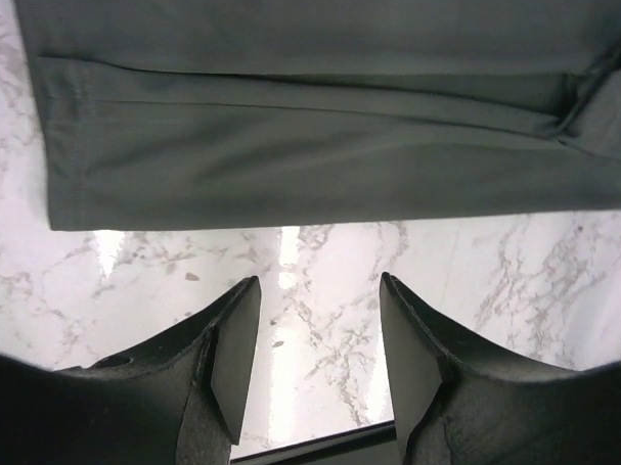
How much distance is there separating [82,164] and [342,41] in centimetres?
18.4

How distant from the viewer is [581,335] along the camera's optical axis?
0.511m

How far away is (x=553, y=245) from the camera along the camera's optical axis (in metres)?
0.420

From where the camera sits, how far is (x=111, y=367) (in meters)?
0.069

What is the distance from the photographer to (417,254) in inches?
14.36

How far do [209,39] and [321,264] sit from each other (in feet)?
0.608

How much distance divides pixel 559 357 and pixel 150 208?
0.532 m

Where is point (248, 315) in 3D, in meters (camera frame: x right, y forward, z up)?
(-0.019, 0.126, -0.026)

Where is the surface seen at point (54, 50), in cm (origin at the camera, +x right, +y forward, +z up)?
(-14.0, 22.2, 10.0)

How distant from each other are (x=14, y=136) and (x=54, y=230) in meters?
0.061

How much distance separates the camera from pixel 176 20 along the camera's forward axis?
0.234 m

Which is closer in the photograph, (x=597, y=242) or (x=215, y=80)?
(x=215, y=80)

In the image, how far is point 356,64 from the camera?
276 millimetres

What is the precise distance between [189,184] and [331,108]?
11.2 cm

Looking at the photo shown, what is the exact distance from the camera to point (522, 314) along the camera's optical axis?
45.2cm

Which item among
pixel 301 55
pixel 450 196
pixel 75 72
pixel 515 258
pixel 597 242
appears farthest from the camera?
pixel 597 242

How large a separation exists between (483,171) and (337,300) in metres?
0.173

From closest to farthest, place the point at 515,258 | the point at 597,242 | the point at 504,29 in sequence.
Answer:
the point at 504,29 → the point at 515,258 → the point at 597,242

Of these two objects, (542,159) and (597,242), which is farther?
(597,242)

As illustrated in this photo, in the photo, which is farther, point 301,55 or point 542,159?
point 542,159

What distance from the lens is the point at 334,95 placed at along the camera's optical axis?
0.280 metres

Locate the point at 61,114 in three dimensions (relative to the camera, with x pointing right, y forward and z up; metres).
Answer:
(-0.145, 0.236, 0.069)

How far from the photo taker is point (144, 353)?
7.9 centimetres
